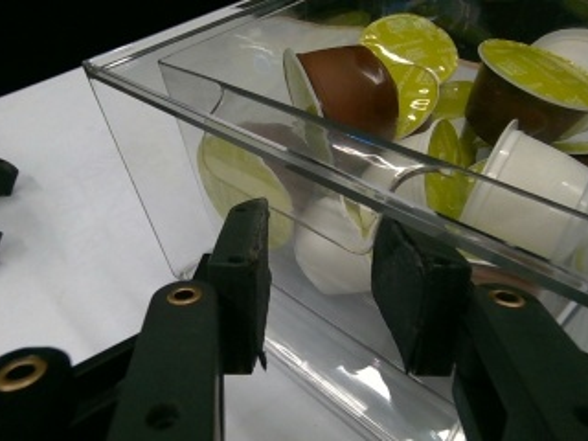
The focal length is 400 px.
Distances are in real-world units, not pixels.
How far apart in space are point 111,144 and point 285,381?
0.769ft

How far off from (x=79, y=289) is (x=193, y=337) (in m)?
0.174

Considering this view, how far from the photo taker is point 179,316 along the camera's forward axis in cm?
6.7

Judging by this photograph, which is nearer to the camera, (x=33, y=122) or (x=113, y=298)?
(x=113, y=298)

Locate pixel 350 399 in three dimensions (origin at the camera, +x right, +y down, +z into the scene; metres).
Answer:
(0.022, 0.071, 0.158)

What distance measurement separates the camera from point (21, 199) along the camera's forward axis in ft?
0.867

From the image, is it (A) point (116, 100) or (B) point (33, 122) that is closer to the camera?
(A) point (116, 100)

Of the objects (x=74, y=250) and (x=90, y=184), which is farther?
(x=90, y=184)

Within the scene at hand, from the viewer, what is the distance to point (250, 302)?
3.03 inches

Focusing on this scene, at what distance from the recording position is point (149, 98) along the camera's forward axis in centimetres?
11.2

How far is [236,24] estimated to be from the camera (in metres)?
0.162

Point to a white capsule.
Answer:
[333,248]

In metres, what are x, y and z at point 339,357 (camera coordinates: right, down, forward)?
(0.019, 0.058, 0.169)

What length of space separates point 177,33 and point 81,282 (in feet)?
0.458

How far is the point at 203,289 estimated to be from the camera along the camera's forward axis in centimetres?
7.5

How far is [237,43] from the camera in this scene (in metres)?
0.163

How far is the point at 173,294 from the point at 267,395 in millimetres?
105

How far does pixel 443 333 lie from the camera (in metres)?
0.076
